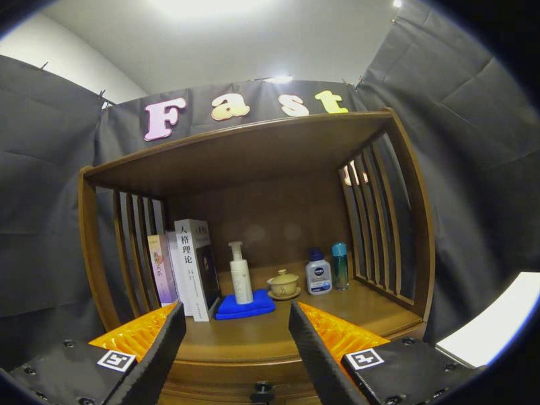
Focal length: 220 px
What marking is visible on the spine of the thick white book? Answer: Black Chinese characters
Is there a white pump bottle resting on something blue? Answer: Yes, a white pump bottle stands on a folded blue item.
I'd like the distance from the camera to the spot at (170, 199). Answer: 62.8 cm.
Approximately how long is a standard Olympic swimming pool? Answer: Fifty metres
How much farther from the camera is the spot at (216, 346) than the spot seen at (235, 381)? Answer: 6.7 cm.
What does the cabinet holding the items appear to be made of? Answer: The cabinet appears to be made of brown wood.
